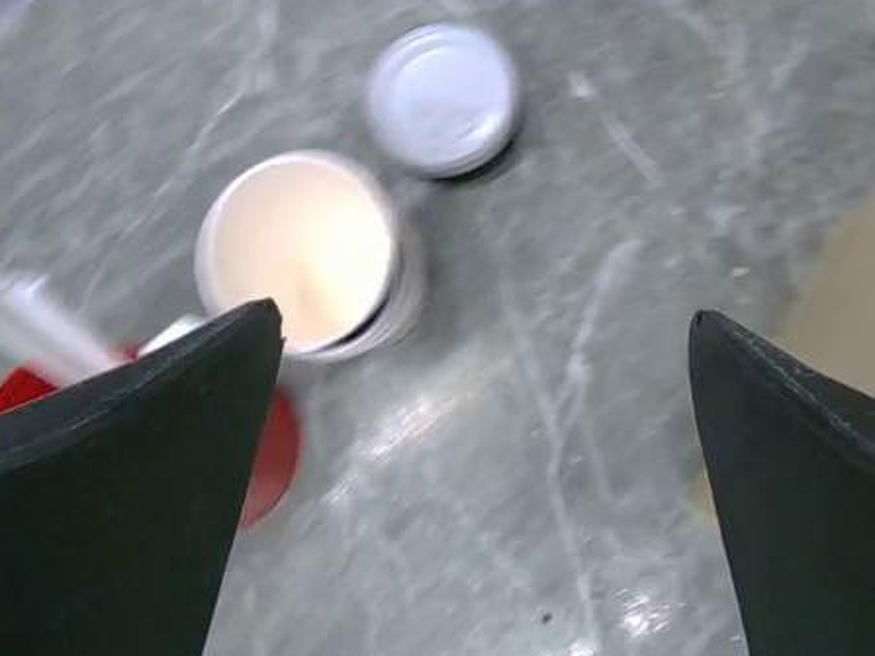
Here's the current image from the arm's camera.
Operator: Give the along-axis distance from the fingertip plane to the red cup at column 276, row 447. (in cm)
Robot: Around 10.5 cm to go.
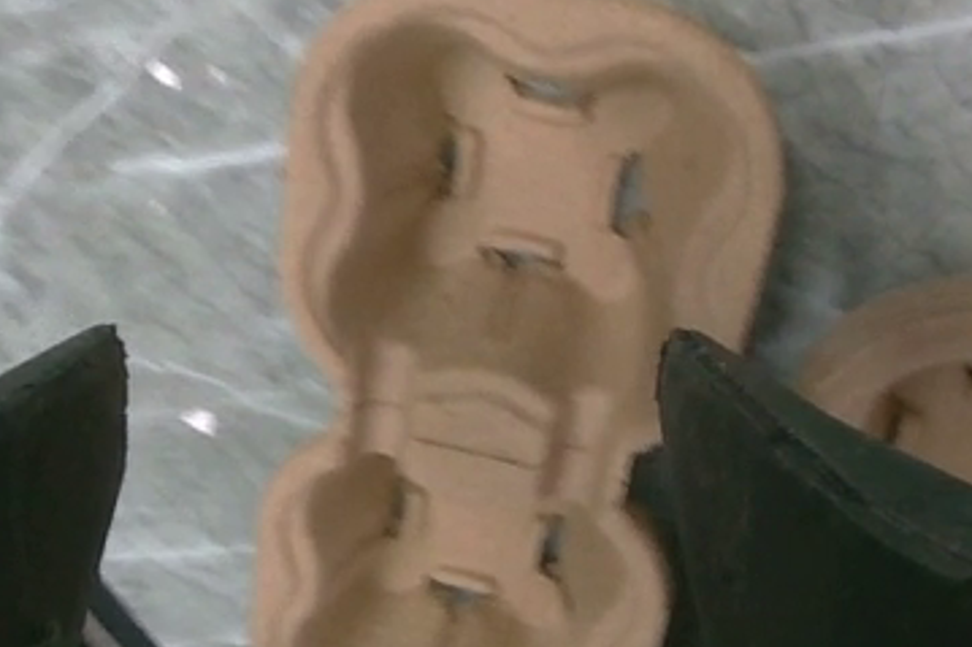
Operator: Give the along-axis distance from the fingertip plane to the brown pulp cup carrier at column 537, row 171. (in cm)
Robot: Around 10.0 cm to go.
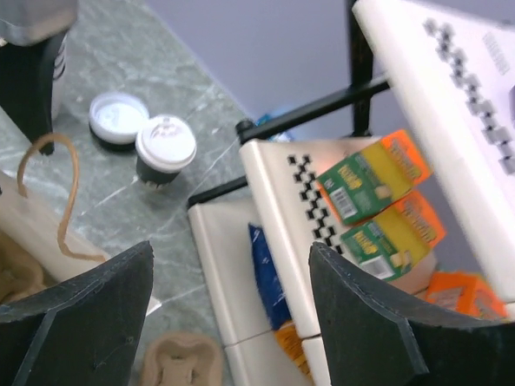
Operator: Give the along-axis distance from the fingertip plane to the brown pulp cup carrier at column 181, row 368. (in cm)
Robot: Around 5.0 cm to go.
